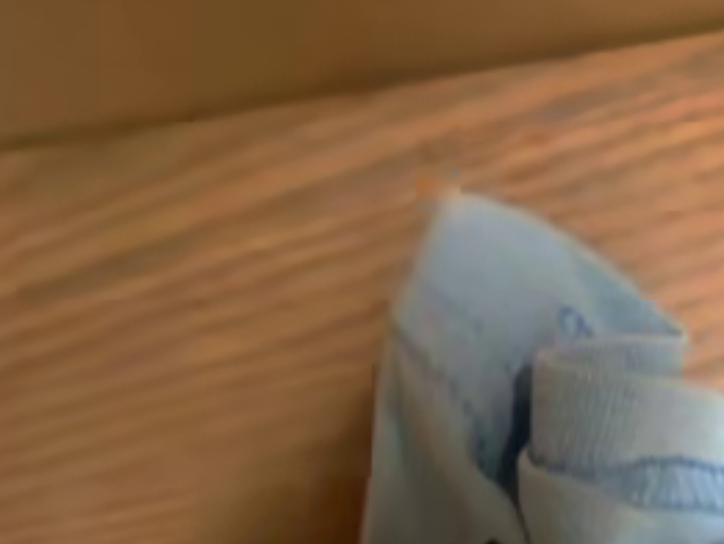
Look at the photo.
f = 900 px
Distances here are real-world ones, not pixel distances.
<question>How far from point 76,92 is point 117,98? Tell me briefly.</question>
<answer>approx 0.8 centimetres</answer>
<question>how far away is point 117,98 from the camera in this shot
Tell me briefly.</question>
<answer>It's 21.7 centimetres away.</answer>
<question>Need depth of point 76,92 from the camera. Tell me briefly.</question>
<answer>Around 21.3 centimetres.</answer>
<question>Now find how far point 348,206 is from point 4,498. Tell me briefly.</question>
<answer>Best guess: 9.5 centimetres.</answer>
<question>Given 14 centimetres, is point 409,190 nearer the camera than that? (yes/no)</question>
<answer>No.</answer>
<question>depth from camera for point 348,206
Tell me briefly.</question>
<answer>It's 21.2 centimetres away.</answer>
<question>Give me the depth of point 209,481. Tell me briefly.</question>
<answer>20.1 centimetres, roughly.</answer>
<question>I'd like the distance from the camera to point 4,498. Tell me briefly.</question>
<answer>Looks like 20.9 centimetres.</answer>
